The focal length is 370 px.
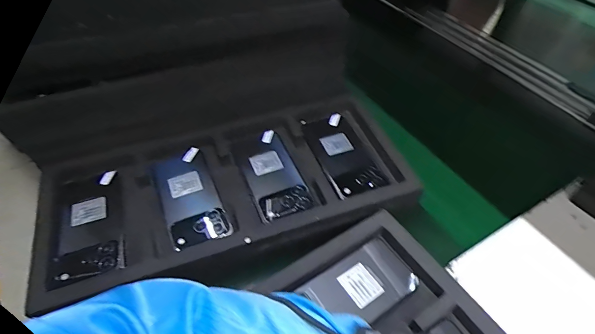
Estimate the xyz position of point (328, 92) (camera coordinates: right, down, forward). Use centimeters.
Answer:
(5.2, -12.7, 63.4)

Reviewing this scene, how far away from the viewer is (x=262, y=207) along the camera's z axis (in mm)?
508

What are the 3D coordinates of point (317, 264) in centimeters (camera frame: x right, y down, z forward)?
(2.4, 11.3, 42.9)

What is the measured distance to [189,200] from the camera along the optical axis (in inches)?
20.85

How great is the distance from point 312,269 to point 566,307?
32.6 cm

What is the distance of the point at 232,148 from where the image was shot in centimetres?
61.4

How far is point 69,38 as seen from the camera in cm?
52.7

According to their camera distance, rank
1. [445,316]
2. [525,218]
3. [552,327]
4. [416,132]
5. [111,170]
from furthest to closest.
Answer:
1. [416,132]
2. [111,170]
3. [525,218]
4. [552,327]
5. [445,316]

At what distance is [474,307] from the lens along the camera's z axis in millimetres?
387

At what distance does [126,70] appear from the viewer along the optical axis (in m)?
0.569

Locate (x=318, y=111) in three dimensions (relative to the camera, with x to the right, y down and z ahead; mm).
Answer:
(37, -98, 652)

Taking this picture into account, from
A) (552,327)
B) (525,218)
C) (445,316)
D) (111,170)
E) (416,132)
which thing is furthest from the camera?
(416,132)

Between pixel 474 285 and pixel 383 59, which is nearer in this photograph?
pixel 474 285

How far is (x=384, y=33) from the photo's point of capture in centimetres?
58.8

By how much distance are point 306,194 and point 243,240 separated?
11.3cm

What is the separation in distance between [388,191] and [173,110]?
0.428 metres

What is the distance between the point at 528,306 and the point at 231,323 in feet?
1.271

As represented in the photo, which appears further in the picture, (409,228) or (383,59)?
(383,59)

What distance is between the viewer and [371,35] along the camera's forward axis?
0.583 metres

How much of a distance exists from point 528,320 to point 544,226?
133mm

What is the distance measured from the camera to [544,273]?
1.575ft

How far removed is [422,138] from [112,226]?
0.556 metres

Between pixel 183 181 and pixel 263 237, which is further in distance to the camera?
pixel 183 181
